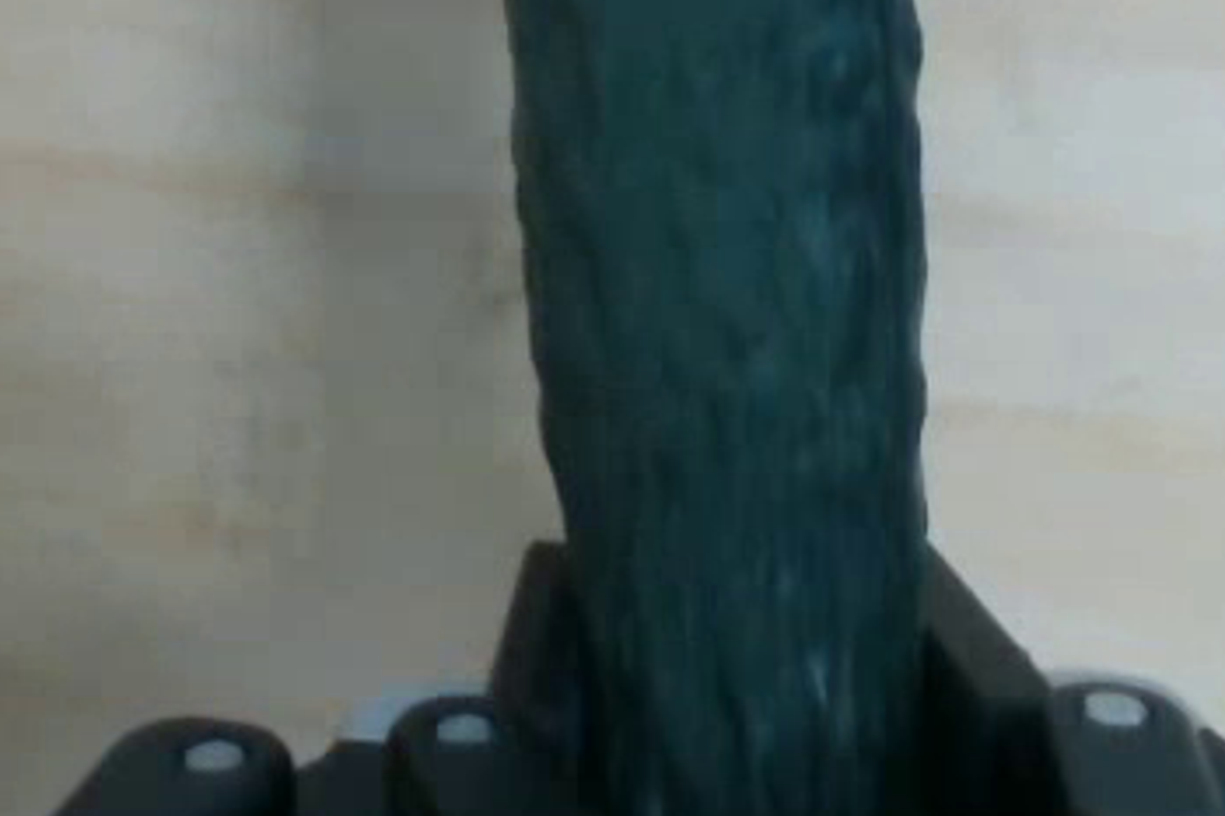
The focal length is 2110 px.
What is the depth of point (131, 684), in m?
0.256
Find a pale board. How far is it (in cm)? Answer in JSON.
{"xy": [138, 453], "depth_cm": 26.3}
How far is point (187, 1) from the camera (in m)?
0.277
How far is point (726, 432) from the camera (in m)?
0.165
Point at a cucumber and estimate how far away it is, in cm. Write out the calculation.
Position in the image: (729, 274)
Edge pixels: (525, 289), (923, 261)
Span in the image = sqrt((923 - 525)**2 + (289 - 261)**2) = 399 px
True span ~ 3.2 cm
Depth = focal length * true span / span in the image = 2110 * 3.2 / 399 = 16.9 cm
